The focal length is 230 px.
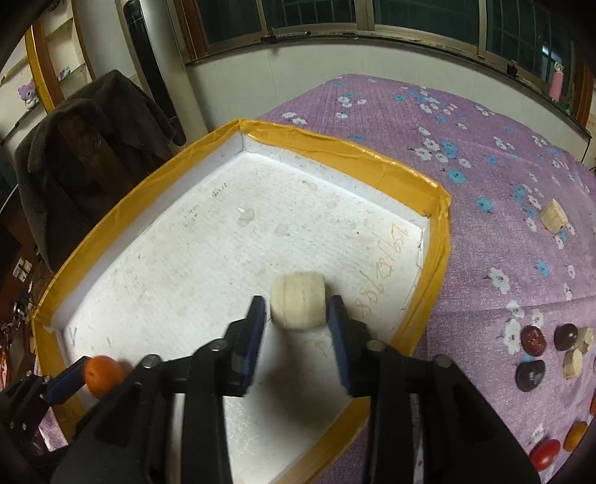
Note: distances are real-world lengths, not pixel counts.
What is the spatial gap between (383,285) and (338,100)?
33.7 cm

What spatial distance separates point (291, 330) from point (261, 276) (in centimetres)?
4.2

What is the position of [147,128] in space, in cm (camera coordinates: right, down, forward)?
(-53.9, -42.7, 62.7)

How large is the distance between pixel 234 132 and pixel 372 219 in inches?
6.41

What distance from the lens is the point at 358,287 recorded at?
5.45 inches

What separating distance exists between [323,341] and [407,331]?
48 mm

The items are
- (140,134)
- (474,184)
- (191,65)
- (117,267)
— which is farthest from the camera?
(191,65)

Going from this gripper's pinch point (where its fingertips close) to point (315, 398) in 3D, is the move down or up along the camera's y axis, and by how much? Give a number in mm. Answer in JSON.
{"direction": "down", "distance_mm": 46}

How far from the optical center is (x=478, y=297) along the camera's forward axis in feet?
0.394

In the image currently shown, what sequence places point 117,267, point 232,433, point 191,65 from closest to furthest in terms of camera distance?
point 232,433 → point 117,267 → point 191,65

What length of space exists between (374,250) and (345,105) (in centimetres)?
28.4

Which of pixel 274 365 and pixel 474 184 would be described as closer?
pixel 274 365

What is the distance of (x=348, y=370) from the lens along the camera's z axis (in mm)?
65

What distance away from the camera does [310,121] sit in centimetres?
28.4

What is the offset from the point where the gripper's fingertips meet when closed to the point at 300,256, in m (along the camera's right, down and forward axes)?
(0.002, -0.029, 0.026)

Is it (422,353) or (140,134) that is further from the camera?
(140,134)

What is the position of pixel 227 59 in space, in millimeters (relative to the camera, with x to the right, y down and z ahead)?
(-449, -1242, 1099)

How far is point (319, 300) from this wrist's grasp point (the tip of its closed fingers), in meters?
0.023

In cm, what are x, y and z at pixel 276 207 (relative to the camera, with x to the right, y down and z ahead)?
(-1.5, -3.1, 18.3)

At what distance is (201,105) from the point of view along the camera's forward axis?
1.547 meters

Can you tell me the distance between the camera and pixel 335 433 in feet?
0.264

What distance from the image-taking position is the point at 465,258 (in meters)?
0.140

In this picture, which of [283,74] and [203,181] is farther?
[283,74]

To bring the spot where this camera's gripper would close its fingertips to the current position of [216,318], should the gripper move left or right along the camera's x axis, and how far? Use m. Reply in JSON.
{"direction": "left", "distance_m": 0.051}

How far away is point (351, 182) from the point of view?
0.592 feet

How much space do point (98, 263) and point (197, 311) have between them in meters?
0.117

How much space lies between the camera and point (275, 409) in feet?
0.331
